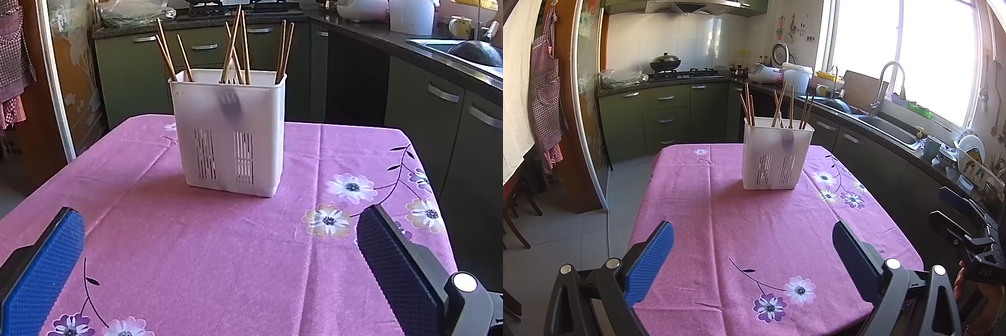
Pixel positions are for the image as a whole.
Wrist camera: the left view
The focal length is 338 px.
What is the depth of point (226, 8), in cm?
207.6
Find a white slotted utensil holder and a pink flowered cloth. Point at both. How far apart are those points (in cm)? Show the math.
White slotted utensil holder: at (231, 133), depth ~ 42.4 cm
Pink flowered cloth: at (220, 251), depth ~ 35.8 cm
Offset in the image plane ~ 13.1 cm
Depth offset = 42.4 - 35.8 = 6.6 cm
Distance = sqrt(offset in the image plane**2 + depth offset**2) = sqrt(13.1**2 + 6.6**2) = 14.7 cm
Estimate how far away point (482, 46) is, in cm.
83.3
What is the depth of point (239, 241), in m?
0.374
